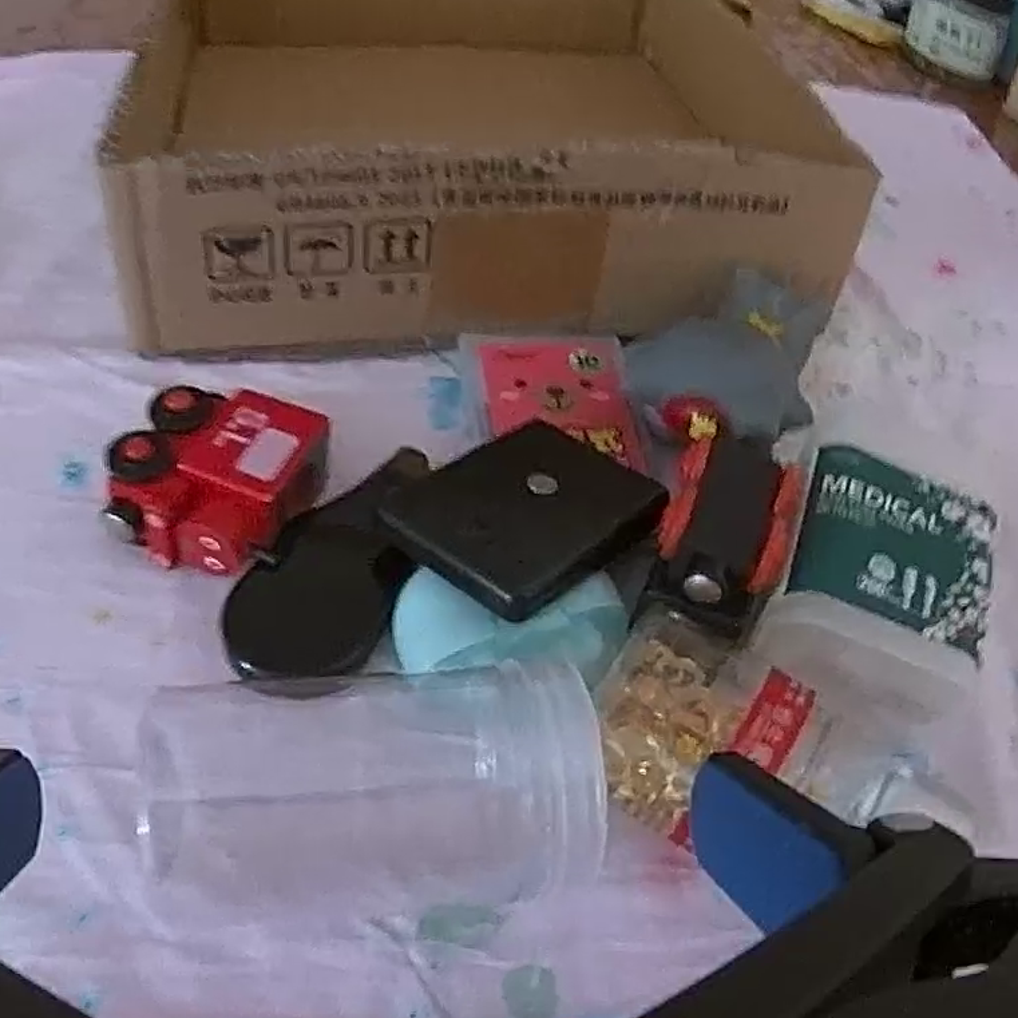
The red toy train at (x=204, y=486) lies at roughly 25.8 cm from the camera.
The width across the red toy train at (x=204, y=486) works out to 5.8 cm.
From the look of it, the cardboard box at (x=262, y=190) is 27.5 cm from the camera.
